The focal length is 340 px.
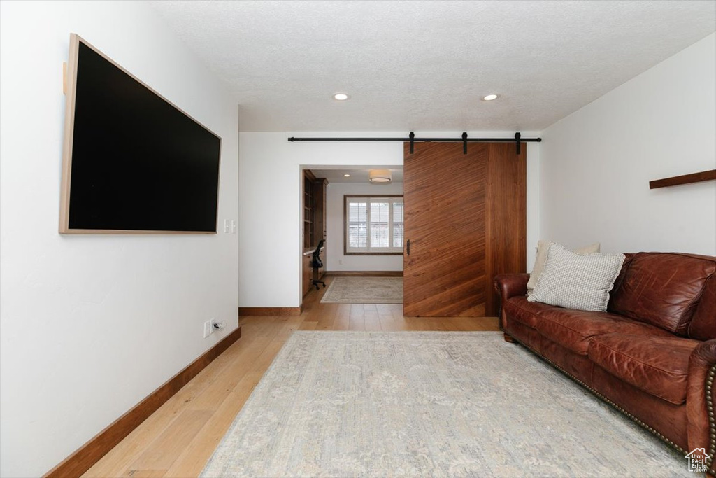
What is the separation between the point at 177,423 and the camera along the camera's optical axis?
1.94m

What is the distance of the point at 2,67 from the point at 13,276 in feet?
2.39

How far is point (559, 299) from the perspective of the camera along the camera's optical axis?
8.86 feet

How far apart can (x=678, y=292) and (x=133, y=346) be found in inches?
129

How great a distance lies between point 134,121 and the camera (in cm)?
178

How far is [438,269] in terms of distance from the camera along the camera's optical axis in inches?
177

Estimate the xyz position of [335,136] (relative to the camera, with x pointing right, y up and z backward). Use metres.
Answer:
(-0.29, 1.37, -4.55)

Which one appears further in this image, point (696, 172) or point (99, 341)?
point (696, 172)

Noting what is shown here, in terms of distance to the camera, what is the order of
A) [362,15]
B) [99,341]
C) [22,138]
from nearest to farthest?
1. [22,138]
2. [99,341]
3. [362,15]

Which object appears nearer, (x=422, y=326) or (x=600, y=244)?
(x=600, y=244)

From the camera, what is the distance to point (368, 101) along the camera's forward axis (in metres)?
3.50

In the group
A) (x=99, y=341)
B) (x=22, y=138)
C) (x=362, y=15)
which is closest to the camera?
(x=22, y=138)

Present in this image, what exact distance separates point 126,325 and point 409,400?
5.60ft

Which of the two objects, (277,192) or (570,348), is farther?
(277,192)

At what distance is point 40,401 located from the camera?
1.32 m

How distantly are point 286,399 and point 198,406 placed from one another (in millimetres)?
540

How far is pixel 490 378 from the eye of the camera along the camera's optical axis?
2.52 metres

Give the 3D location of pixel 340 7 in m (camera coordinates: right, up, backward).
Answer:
(-0.10, 1.37, -2.02)

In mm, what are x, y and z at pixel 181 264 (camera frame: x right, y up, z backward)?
(-1243, -177, -2395)

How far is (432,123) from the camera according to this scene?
13.8 feet

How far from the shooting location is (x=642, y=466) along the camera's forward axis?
1.55m

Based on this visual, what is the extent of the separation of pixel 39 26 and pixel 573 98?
4037 millimetres

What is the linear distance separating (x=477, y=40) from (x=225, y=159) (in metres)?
2.30
